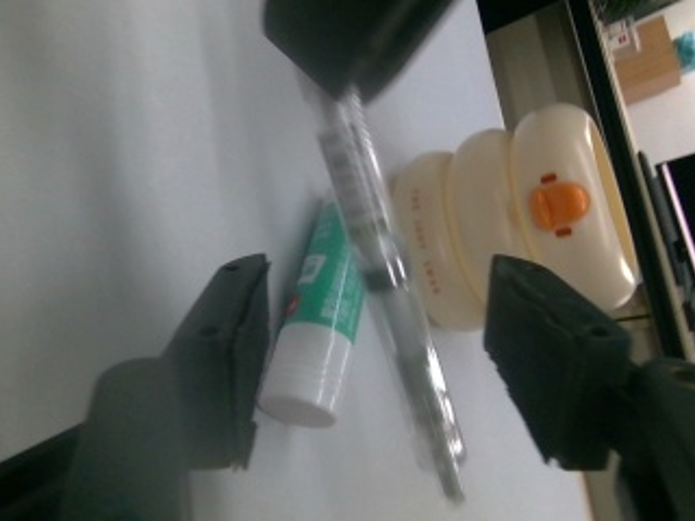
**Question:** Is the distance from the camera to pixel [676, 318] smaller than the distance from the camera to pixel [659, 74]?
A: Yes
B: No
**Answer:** A

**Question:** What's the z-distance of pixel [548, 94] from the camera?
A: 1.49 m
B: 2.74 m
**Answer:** A

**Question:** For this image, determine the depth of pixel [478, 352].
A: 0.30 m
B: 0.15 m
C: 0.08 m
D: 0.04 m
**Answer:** A

